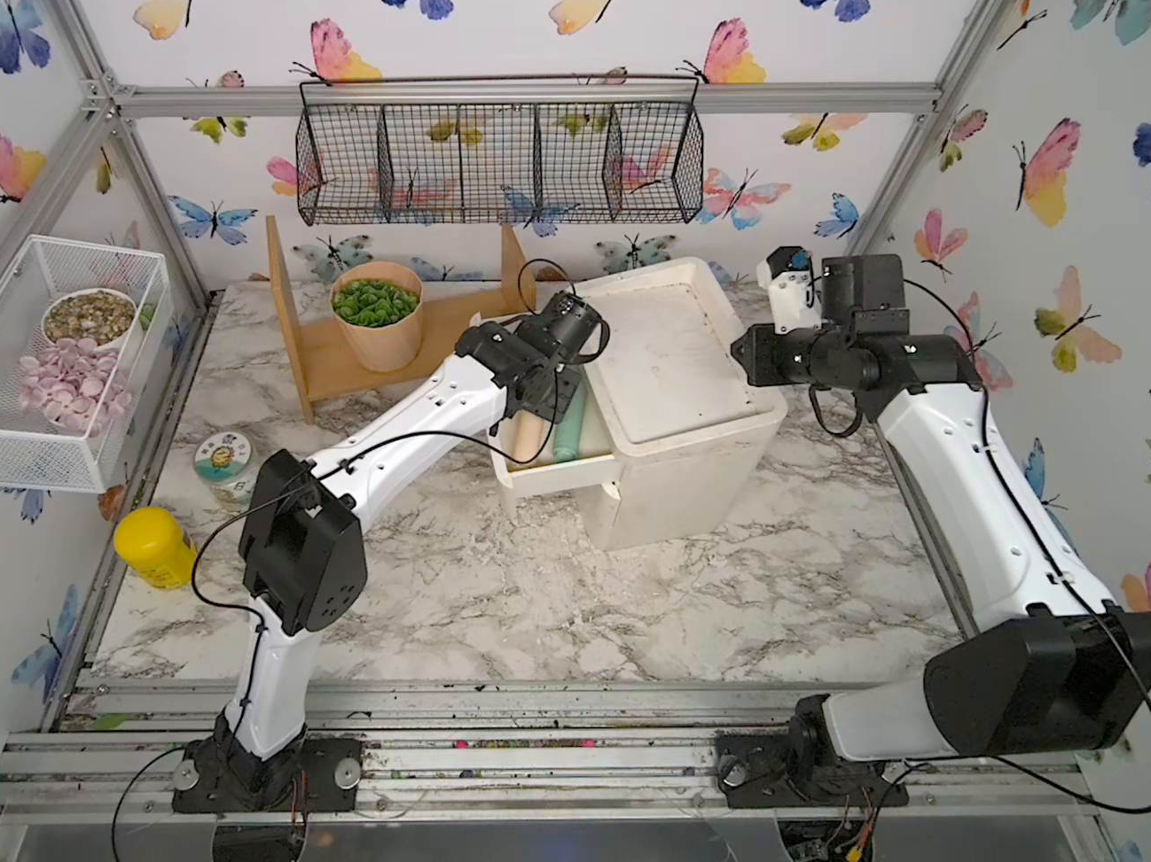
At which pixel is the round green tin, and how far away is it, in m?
(223, 455), 0.924 m
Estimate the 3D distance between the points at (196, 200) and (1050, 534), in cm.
115.5
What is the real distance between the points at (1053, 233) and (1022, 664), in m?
0.624
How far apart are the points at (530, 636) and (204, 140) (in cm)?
86.3
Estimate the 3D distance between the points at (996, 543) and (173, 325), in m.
1.192
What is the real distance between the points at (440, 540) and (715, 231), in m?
0.707
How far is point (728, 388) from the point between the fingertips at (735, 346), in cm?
5.4
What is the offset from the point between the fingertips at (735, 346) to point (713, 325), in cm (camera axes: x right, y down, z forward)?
-1.0, -2.8, 4.8
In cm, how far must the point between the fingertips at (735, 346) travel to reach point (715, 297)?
7.8
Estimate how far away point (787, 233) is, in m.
1.166
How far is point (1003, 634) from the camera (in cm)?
41.4
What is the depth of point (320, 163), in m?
1.011
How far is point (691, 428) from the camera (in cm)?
75.2
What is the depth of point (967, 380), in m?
0.523
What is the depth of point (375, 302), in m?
0.940
